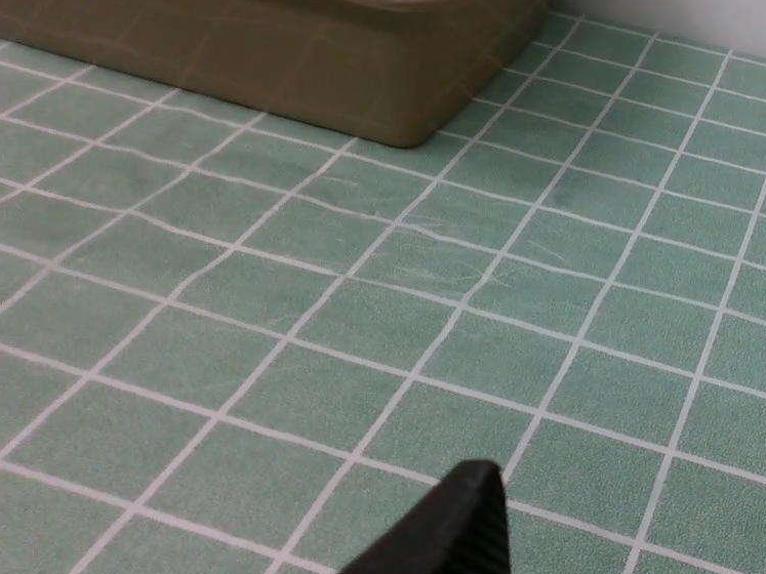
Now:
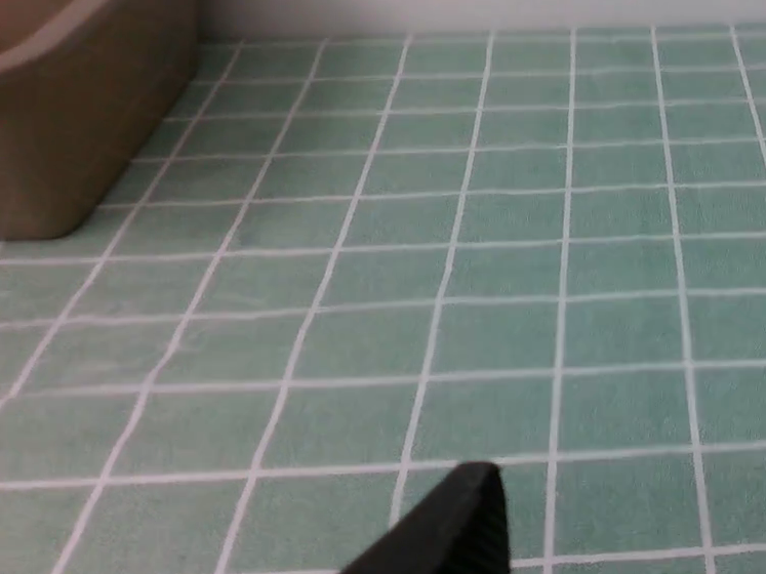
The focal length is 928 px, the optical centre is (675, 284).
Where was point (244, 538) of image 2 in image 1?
[523, 469]
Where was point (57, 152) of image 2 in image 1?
[434, 76]
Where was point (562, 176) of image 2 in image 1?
out of view
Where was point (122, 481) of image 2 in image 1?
[428, 382]
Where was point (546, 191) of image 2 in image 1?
out of view
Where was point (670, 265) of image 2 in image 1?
out of view
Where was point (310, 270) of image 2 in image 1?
[611, 244]
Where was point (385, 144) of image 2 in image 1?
[692, 147]
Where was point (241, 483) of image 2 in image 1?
[528, 418]
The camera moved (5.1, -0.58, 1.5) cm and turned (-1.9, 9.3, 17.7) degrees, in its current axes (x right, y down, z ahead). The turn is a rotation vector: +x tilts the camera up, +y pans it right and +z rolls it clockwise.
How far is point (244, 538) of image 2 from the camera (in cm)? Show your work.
Same point in image 1: (523, 469)
Lens distortion: small
Without the rotation = (523, 469) rotated by (1.9, -9.3, -17.7) degrees = (429, 506)
Disparity in x = 429 - 244 = 185 px
Pixels from centre = 429 - 675 = -246 px
Depth = (focal length * move right - pixels from centre * move ahead) / disparity = (928 * 5.1 - (-246) * 1.5) / 185 = (4732.8 - (-369)) / 185 = 5101.8 / 185 = 27.6 cm
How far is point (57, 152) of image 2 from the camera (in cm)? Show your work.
Same point in image 1: (434, 76)
Lens distortion: small
Without the rotation = (434, 76) rotated by (1.9, -9.3, -17.7) degrees = (202, 143)
Disparity in x = 202 - 57 = 145 px
Pixels from centre = 202 - 675 = -473 px
Depth = (focal length * move right - pixels from centre * move ahead) / disparity = (928 * 5.1 - (-473) * 1.5) / 145 = (4732.8 - (-709.5)) / 145 = 5442.3 / 145 = 37.5 cm
